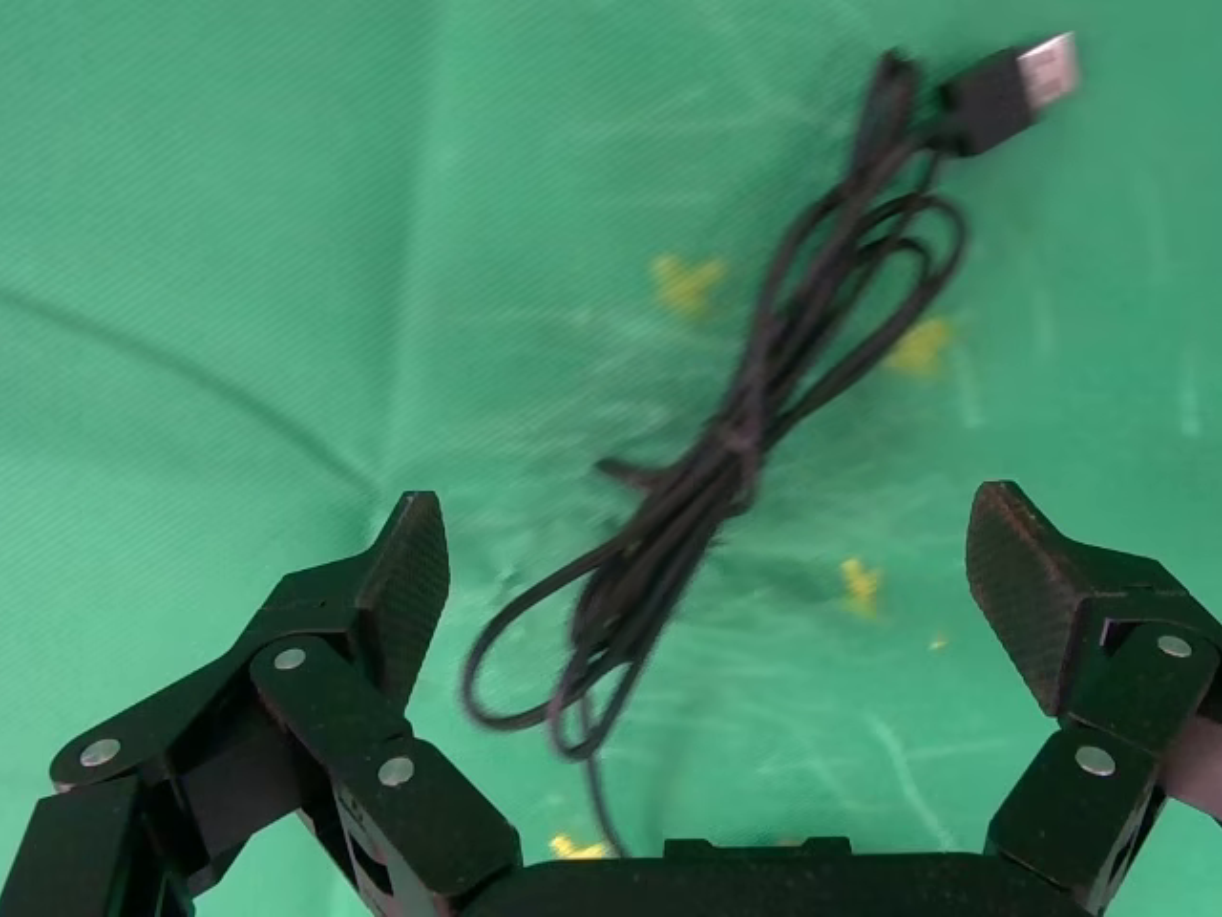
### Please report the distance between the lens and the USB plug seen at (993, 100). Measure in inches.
From where the picture was taken, the USB plug seen at (993, 100) is about 6.9 in away.

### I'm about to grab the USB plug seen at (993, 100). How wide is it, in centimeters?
The USB plug seen at (993, 100) is roughly 1.7 cm across.

